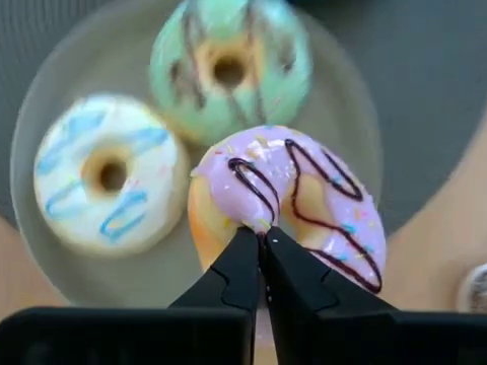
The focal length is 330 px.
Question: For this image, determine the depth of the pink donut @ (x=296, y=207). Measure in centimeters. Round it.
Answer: Maybe 12 centimeters.

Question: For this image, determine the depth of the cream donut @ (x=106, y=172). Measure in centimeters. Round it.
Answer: Maybe 17 centimeters.

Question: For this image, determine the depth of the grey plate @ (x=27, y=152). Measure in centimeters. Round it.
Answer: Maybe 17 centimeters.

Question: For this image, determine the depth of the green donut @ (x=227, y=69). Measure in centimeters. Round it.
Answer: Maybe 17 centimeters.

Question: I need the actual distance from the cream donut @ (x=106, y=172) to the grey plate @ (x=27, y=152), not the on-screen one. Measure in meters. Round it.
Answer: The distance is about 0.05 meters.

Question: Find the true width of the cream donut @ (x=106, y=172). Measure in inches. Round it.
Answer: Best guess: 3 inches.

